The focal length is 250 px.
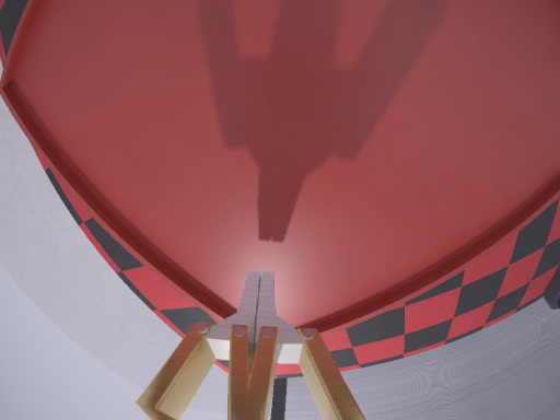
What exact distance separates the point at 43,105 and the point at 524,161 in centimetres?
28.7

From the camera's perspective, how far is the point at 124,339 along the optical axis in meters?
2.02

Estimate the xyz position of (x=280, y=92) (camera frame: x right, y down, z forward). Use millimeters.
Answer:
(0, -46, 89)

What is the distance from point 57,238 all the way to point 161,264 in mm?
1937

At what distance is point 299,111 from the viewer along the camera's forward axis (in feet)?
0.30

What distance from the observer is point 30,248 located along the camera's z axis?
4.695 feet

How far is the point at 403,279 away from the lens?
13.9cm

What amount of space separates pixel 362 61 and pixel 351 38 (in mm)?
10

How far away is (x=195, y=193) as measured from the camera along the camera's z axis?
0.12 meters

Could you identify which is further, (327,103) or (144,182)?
(144,182)

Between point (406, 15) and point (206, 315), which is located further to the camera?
point (206, 315)

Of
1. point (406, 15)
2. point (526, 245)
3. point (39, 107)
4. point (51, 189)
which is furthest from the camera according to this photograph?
point (51, 189)

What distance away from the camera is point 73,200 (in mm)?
133

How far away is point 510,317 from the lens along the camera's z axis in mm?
312

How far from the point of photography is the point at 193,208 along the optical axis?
12.1cm

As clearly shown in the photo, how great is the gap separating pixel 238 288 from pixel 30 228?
2.32m

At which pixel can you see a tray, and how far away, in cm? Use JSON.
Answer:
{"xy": [296, 138], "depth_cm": 9.9}

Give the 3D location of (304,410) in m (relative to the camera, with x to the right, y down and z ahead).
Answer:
(0.047, 0.387, 0.363)
